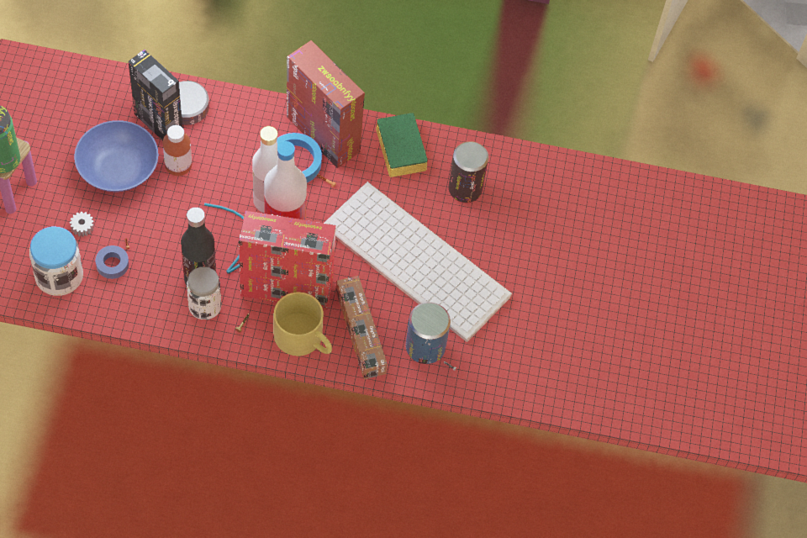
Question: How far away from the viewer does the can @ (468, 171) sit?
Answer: 3.40 metres

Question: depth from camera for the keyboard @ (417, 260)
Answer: 3.41 metres

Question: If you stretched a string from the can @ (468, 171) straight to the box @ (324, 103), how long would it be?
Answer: 0.29 metres

